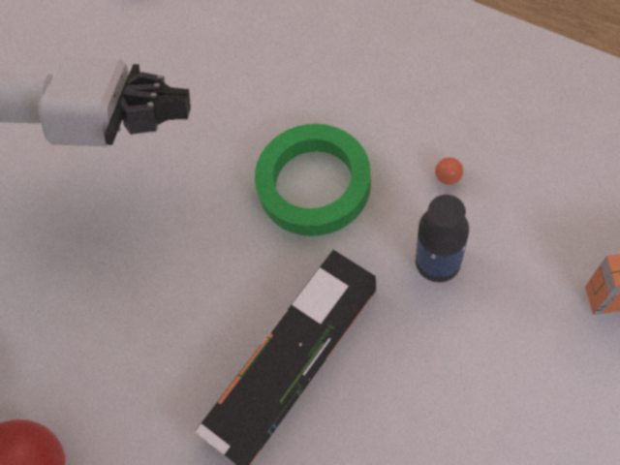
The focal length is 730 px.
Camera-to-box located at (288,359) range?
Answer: 61.1 cm.
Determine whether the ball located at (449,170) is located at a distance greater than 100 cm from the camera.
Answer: No.
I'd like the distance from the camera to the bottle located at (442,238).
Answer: 59.3 cm.
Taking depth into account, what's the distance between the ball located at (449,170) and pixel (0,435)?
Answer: 44.7 cm.
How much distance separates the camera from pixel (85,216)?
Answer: 73.1 cm.
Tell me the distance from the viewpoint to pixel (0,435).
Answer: 57.6 cm.
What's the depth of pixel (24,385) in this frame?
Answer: 66.3 cm.
